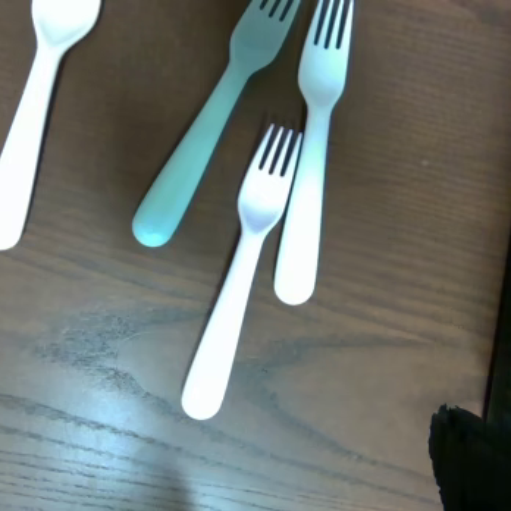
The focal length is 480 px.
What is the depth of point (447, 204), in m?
0.266
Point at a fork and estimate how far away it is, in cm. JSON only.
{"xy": [266, 185], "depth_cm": 25.4}
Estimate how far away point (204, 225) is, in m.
0.258
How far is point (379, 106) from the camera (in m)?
0.261
